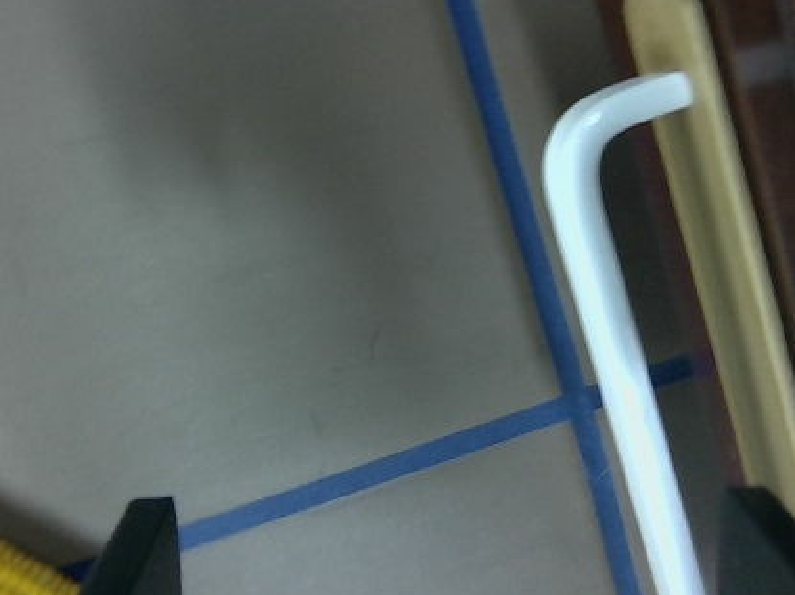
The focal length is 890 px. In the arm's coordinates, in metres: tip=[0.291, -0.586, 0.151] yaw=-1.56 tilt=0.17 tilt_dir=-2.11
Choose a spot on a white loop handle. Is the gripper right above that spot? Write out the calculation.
White loop handle: pixel (629, 104)
Spot straight below the gripper: (341, 265)
Error right in the image: about 0.061 m
Error up in the image: about 0.067 m
Image right, in the arm's axes = (cos(yaw), sin(yaw)) = (cos(-1.56), sin(-1.56)) = (0.011, -1.000)
Image up, in the arm's axes = (-sin(yaw), cos(yaw)) = (1.000, 0.011)
Move = error right * image right + error up * image up = 0.061 * (0.011, -1.000) + 0.067 * (1.000, 0.011) = (0.068, -0.060) m
Goal = tip + move = (0.291, -0.586) + (0.068, -0.060) = (0.359, -0.646) m
Length of the move = sqrt(0.068^2 + (-0.060)^2) = 0.091 m
Lined up (within 0.02 m)? 0.091 >= 0.02, so no
